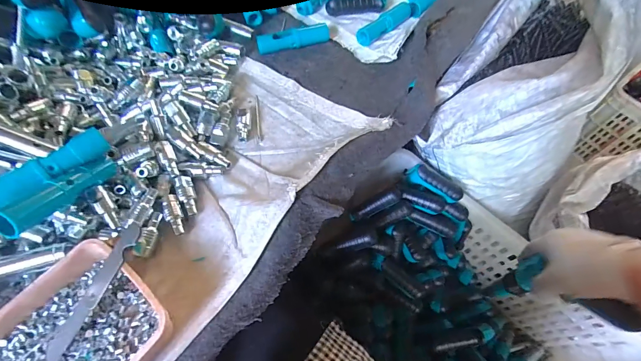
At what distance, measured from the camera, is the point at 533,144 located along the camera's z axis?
63.5 cm

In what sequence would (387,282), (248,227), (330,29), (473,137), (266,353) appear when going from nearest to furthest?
(248,227), (266,353), (473,137), (330,29), (387,282)

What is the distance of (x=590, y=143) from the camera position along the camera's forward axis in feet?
3.931

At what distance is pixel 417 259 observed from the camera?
2.250 feet

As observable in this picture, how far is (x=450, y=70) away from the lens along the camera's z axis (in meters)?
0.590

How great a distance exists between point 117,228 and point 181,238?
6.9 cm

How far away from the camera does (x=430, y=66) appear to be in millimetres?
529

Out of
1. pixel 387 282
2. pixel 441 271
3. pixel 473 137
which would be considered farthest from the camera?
pixel 441 271

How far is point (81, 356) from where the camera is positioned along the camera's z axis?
316 mm

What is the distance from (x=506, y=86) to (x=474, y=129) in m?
0.079

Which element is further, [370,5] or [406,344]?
[406,344]

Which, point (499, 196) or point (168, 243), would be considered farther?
point (499, 196)

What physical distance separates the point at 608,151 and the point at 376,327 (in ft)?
3.695

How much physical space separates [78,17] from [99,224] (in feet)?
1.040

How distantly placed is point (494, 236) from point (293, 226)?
52.9 cm

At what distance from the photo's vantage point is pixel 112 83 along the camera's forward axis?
1.549ft

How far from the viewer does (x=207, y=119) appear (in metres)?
0.450

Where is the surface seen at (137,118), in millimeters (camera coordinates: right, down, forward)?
(-246, -83, 441)

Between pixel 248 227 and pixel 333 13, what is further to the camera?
pixel 333 13

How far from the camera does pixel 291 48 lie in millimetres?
563

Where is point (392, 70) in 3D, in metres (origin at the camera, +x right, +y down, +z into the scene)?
(0.120, -0.185, 0.549)

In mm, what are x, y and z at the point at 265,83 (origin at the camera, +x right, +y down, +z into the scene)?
(-87, -154, 523)

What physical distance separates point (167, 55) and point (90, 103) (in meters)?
0.136
